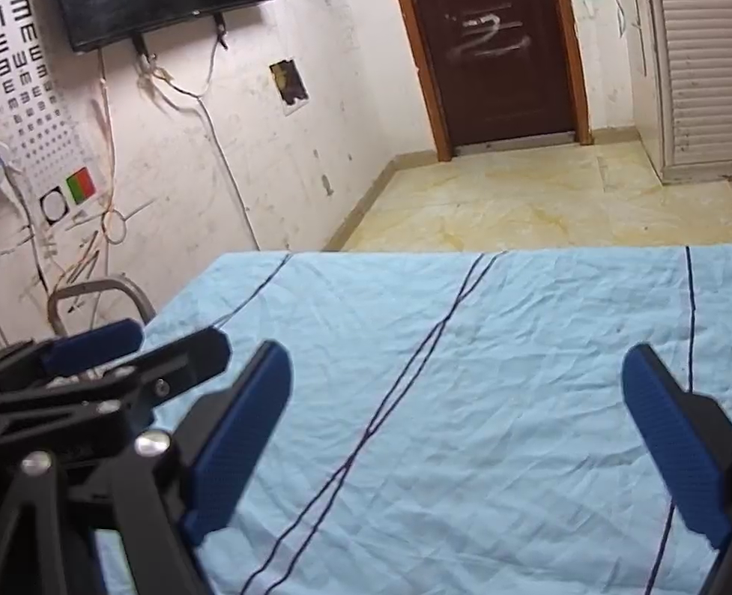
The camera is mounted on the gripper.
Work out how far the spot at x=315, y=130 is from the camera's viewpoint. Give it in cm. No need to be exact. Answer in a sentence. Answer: The spot at x=315, y=130 appears at a camera distance of 197 centimeters.
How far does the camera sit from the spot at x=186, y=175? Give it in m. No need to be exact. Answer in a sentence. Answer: Looking through the camera, the spot at x=186, y=175 is about 1.31 meters away.
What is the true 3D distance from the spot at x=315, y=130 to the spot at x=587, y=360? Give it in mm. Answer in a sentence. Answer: The real-world distance between the spot at x=315, y=130 and the spot at x=587, y=360 is approximately 1931 millimeters.
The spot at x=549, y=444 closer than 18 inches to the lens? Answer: Yes
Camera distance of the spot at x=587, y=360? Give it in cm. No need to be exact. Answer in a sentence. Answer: The camera is separated from the spot at x=587, y=360 by 25 centimeters.
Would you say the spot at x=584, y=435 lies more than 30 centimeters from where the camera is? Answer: No
